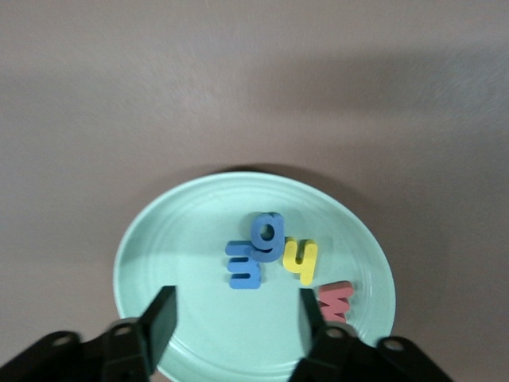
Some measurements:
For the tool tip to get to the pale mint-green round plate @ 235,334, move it 0.7 centimetres left, 6.1 centimetres down and 8.4 centimetres forward.
